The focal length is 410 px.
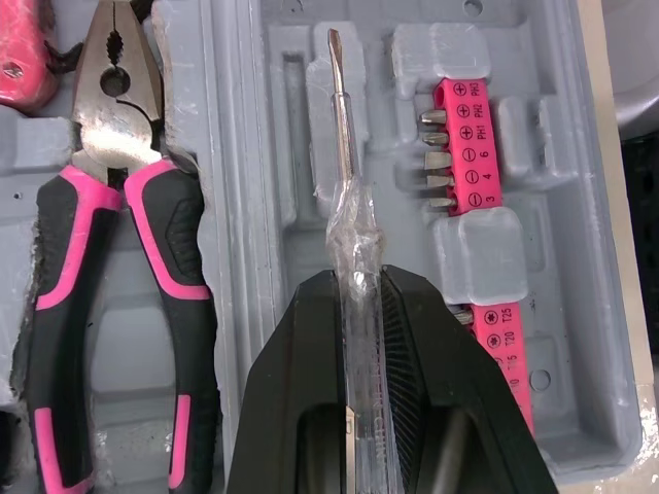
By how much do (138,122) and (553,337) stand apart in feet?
0.50

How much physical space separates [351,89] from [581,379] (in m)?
0.12

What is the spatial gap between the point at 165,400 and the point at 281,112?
9.7 cm

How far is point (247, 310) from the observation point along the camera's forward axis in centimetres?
12.0

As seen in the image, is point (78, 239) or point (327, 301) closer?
point (327, 301)

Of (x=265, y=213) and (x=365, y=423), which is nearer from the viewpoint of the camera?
(x=365, y=423)

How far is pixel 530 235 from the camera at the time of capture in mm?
140

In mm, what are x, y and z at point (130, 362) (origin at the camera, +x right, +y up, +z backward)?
(-62, -35, -124)

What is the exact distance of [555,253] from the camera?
138 mm

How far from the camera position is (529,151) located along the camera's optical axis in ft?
0.44

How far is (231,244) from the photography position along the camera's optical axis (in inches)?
4.80

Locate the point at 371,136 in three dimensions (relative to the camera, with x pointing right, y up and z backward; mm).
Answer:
(14, 38, -135)

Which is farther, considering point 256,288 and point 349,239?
point 256,288

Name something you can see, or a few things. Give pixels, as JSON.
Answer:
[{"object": "clear screwdriver", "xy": [344, 143]}]

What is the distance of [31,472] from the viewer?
118 mm

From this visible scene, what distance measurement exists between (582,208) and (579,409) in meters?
0.07

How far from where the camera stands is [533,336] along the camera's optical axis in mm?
135

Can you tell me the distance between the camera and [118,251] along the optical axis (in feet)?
0.42
